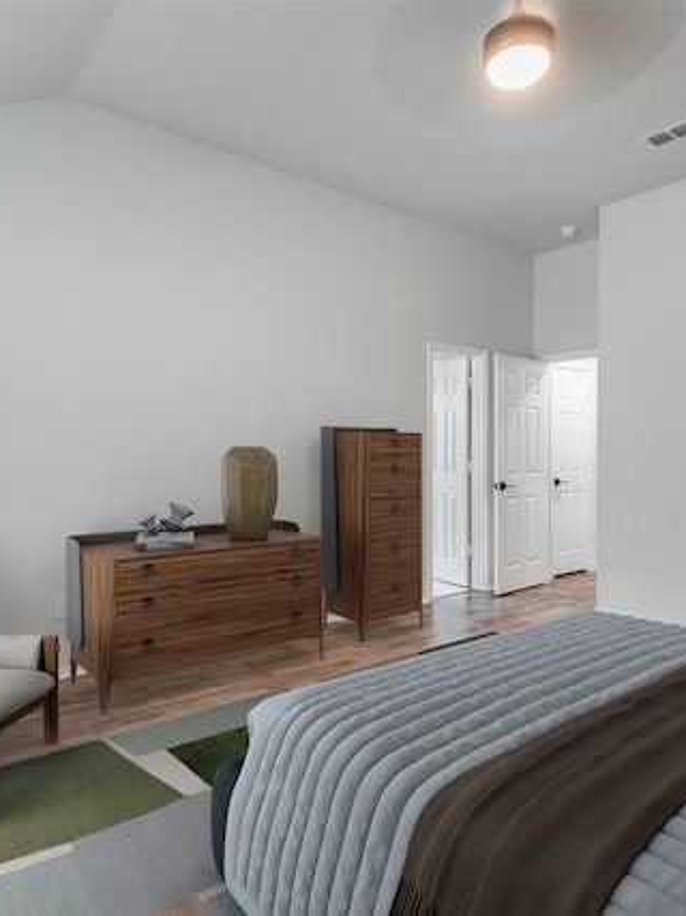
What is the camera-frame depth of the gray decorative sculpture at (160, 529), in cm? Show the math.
Edge pixels: (133, 537), (195, 537)
True span across the view ≈ 31.3 cm
Span in the image = 195 - 133 = 62 px
Focal length ≈ 660 px
Depth = focal length * true span / span in the image = 660 * 31.3 / 62 = 333.2 cm
